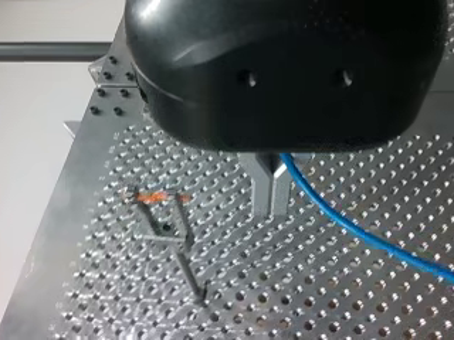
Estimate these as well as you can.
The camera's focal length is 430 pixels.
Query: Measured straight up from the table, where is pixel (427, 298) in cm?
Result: about 0.0 centimeters
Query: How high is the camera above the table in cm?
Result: about 37.1 centimeters
